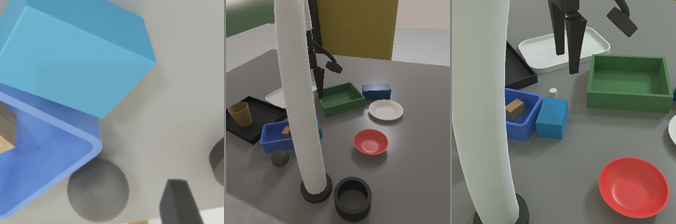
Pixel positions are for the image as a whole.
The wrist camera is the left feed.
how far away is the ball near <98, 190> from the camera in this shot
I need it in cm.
It's about 31.7 centimeters away.
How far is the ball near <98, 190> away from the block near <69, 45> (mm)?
Straight line: 160 millimeters.
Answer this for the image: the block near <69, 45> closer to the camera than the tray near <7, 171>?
yes
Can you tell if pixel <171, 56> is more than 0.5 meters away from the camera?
no
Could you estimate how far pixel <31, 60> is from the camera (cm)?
It's roughly 19.8 centimeters from the lens.
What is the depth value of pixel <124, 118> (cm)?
Its depth is about 31.7 centimeters.
